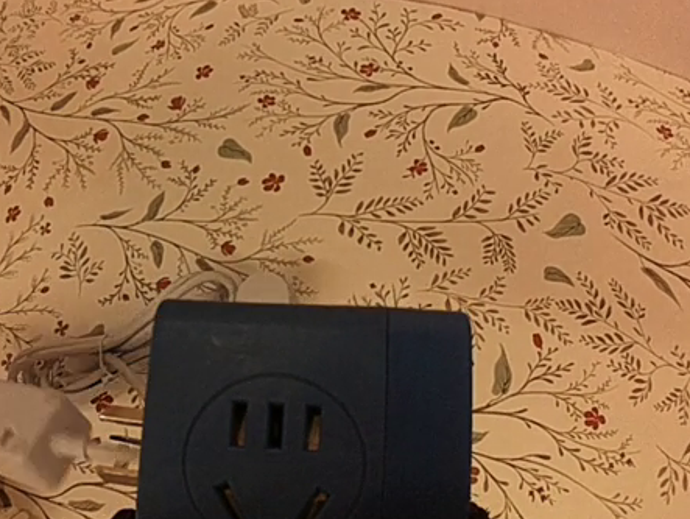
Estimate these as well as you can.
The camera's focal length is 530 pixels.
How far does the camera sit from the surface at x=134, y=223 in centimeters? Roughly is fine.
The depth is 38 centimeters.

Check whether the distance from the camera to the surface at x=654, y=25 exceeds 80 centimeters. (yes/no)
No

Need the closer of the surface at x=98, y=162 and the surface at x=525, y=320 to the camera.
It's the surface at x=525, y=320.

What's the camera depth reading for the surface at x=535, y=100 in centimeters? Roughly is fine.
Roughly 41 centimeters.

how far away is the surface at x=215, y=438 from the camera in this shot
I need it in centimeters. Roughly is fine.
The depth is 8 centimeters.

